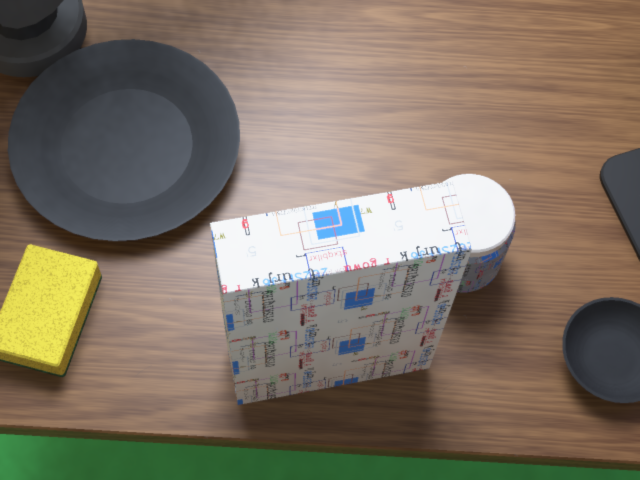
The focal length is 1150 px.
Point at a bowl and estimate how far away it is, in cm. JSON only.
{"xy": [605, 348], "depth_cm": 112.5}
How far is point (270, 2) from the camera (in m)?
1.29
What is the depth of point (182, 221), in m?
1.15
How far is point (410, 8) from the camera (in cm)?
129.1
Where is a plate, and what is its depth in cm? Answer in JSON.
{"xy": [123, 139], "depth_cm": 120.7}
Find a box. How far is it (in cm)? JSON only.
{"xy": [338, 289], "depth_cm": 87.7}
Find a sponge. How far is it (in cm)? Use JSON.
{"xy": [47, 309], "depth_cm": 109.3}
